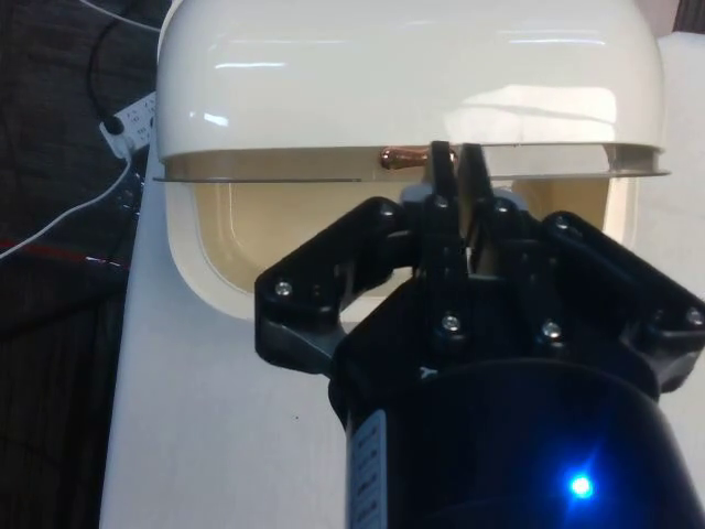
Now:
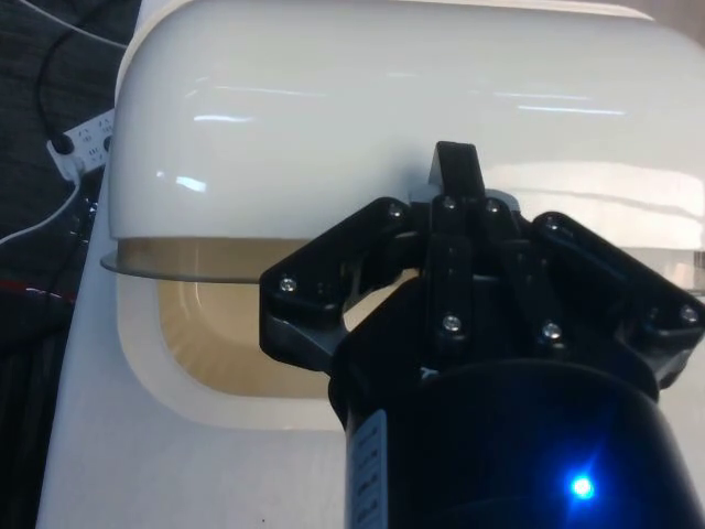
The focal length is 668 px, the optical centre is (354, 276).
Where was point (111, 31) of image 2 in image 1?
[150, 19]
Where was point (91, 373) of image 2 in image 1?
[150, 298]
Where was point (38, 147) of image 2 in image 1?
[91, 129]
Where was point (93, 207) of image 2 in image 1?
[143, 182]
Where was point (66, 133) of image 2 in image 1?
[116, 115]
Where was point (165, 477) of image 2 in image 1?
[214, 383]
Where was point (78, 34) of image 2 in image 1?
[122, 22]
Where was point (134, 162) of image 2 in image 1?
[173, 99]
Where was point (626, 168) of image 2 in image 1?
[542, 84]
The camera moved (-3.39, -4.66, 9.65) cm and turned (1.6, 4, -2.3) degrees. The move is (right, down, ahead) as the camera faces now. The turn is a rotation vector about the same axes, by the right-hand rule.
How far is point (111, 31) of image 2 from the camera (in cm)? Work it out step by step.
Match in image 1: (150, 19)
Lens distortion: small
Without the rotation = (150, 19) rotated by (-1.6, -4, 2.3) degrees = (111, 25)
Disparity in y = 25 − 31 = -6 px, too small to triangulate
Depth by eye ≈ 127.7 cm
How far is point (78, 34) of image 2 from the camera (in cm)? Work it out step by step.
Match in image 1: (122, 22)
Lens distortion: small
Without the rotation = (122, 22) rotated by (-1.6, -4, 2.3) degrees = (81, 27)
Disparity in y = 27 − 34 = -7 px, too small to triangulate
Depth by eye ≈ 127.8 cm
